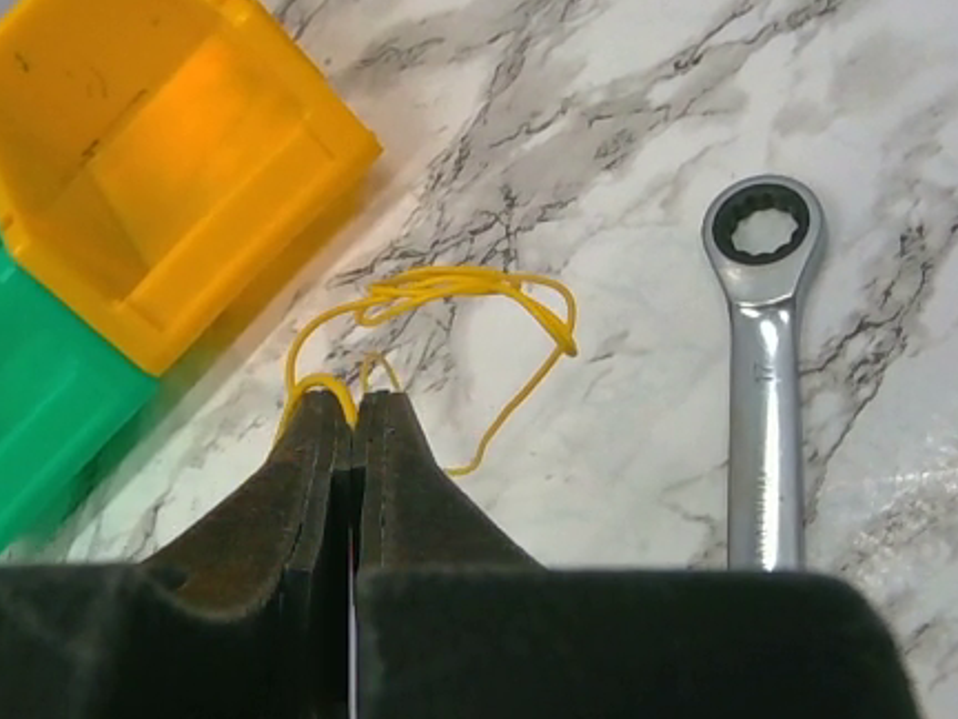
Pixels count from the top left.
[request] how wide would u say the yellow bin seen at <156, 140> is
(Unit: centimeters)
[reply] 12.2 centimeters wide.
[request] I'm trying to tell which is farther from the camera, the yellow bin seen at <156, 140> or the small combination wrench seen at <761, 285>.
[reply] That's the yellow bin.
